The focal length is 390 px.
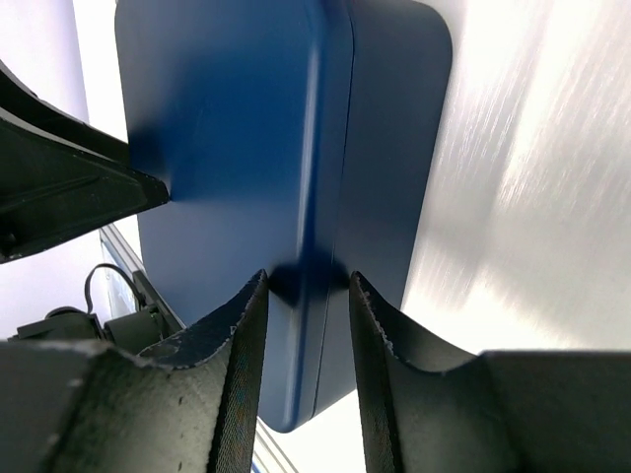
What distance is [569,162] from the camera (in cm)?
12.0

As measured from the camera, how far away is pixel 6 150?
6.65 inches

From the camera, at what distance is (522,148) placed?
0.428 feet

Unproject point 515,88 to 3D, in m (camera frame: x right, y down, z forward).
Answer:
(0.066, -0.050, 0.128)

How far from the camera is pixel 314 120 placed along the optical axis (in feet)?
0.359

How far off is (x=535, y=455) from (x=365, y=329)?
0.243 feet

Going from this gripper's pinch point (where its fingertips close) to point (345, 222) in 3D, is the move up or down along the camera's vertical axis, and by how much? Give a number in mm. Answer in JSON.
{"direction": "up", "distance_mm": 23}

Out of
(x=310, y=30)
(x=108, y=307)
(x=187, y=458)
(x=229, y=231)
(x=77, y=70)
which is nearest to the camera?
(x=187, y=458)

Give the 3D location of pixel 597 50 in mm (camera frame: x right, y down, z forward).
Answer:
(80, -53, 109)

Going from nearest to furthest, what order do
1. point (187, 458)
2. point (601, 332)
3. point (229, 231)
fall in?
point (187, 458)
point (601, 332)
point (229, 231)

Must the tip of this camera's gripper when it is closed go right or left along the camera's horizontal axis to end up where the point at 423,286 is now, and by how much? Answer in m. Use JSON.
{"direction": "right", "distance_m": 0.051}

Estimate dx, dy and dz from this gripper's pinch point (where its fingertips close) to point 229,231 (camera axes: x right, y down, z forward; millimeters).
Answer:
(-35, -20, 16)

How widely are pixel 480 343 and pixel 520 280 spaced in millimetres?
34

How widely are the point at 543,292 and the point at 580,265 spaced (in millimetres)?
16

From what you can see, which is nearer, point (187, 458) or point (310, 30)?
point (187, 458)

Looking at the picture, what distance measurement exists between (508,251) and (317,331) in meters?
0.076

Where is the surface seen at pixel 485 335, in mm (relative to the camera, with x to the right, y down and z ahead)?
(68, 40, 156)

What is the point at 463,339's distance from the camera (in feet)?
0.537

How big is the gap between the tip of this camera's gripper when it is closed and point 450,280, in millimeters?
61

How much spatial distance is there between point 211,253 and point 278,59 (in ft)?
0.332

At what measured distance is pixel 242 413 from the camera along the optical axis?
9.3 centimetres

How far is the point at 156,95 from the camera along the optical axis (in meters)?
0.195

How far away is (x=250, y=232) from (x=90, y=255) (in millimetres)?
693

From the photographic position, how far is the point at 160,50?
0.589ft

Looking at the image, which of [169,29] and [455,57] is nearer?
[455,57]

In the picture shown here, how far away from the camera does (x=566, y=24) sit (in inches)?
4.48

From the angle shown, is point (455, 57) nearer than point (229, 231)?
Yes
